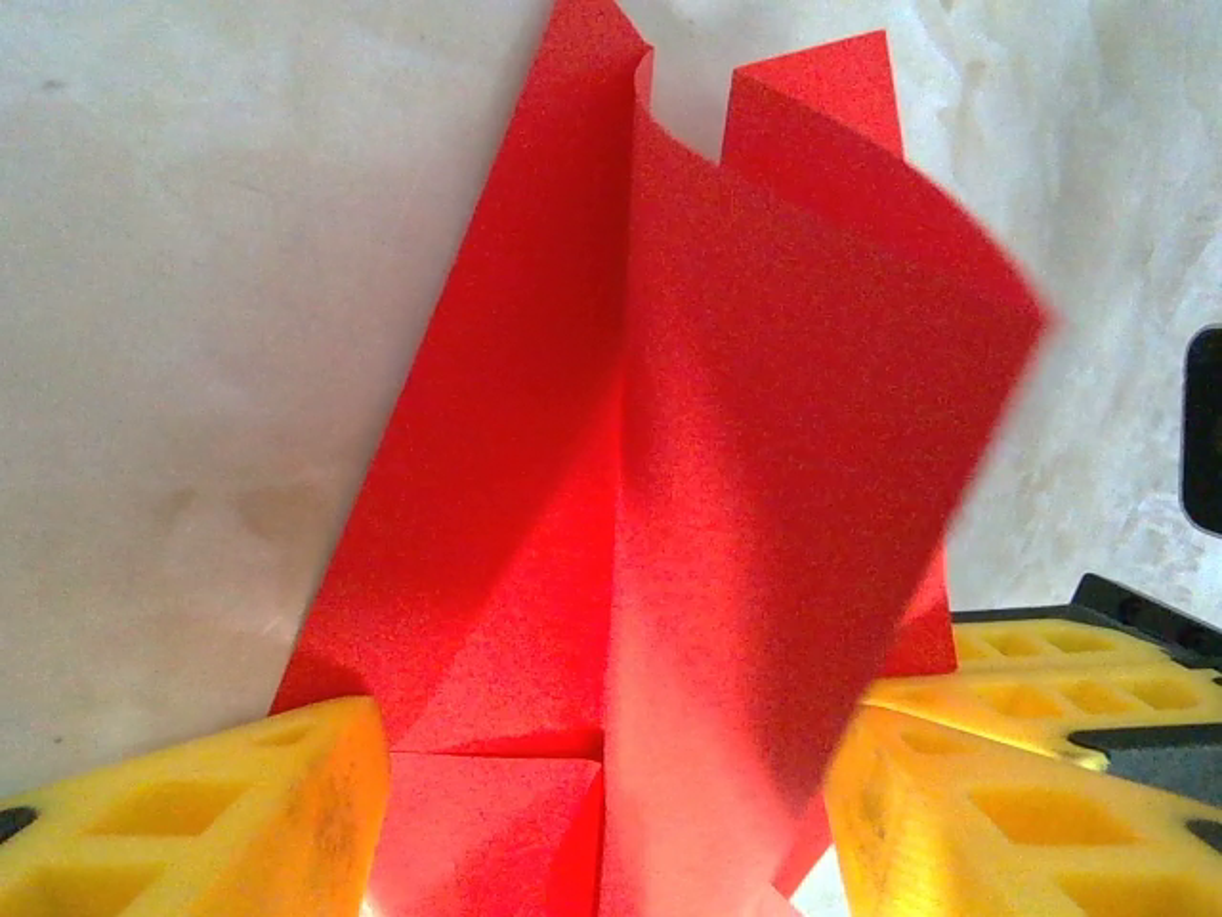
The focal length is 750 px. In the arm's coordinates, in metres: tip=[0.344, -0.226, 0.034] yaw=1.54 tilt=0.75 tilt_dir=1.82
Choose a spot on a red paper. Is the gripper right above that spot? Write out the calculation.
Red paper: at (485, 835)
Going straight down, the gripper lands at: (523, 683)
Gap right in the image ≈ -0.006 m
Gap up in the image ≈ -0.023 m
Image right, in the arm's axes = (cos(yaw), sin(yaw)) = (cos(1.54), sin(1.54)) = (0.031, 1.000)
Image up, in the arm's axes = (-sin(yaw), cos(yaw)) = (-1.000, 0.031)
Move = gap right × image right + gap up × image up = -0.006 × (0.031, 1.000) + (-0.023) × (-1.000, 0.031) = (0.023, -0.007) m
Target = tip + move = (0.344, -0.226) + (0.023, -0.007) = (0.367, -0.233) m
Distance to move = √(0.023² + (-0.007)²) = 0.024 m
Lined up (within 0.02 m)? 0.024 ≥ 0.02, so no
